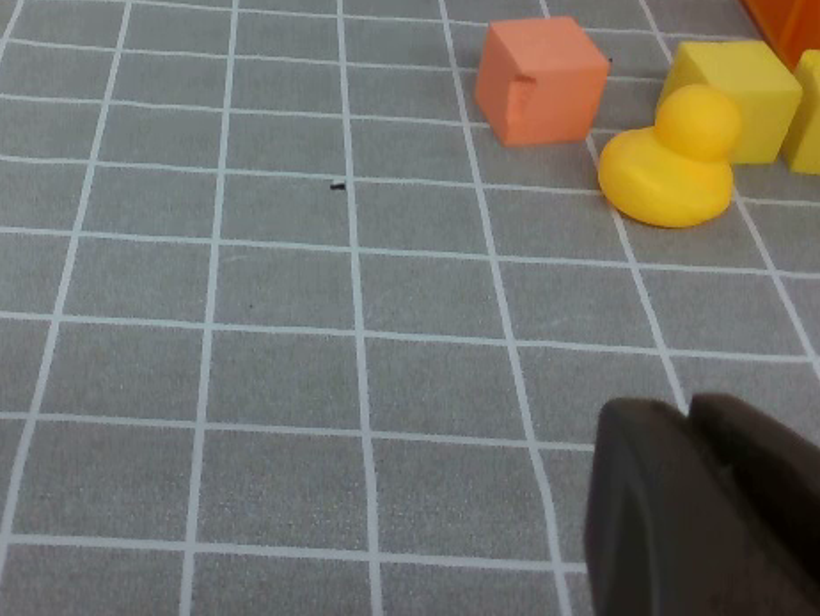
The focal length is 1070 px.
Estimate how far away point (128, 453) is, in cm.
33.4
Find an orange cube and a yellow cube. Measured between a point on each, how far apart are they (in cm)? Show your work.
Orange cube: at (547, 78), depth ≈ 45.5 cm
Yellow cube: at (749, 93), depth ≈ 43.9 cm
Difference in the image plane ≈ 7.8 cm
Depth difference = 45.5 - 43.9 = 1.6 cm
Distance = √(difference in the image plane² + depth difference²) = √(7.8² + 1.6²) = 8.0 cm
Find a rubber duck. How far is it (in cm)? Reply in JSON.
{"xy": [664, 164], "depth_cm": 42.4}
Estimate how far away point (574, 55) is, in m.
0.46
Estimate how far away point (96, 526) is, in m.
0.31
